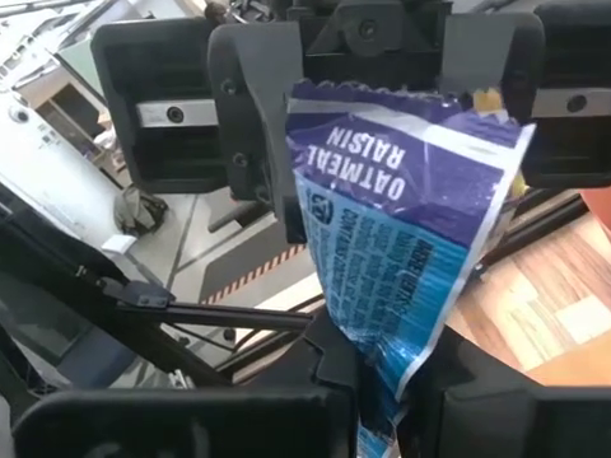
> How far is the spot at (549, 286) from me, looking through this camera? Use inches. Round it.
approximately 18 in
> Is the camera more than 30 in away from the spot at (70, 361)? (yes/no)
yes
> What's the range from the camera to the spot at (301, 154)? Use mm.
approximately 73 mm
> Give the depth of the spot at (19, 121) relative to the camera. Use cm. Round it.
approximately 362 cm
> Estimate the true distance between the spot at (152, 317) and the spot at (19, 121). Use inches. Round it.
approximately 156 in
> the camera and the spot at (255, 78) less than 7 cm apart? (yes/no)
no
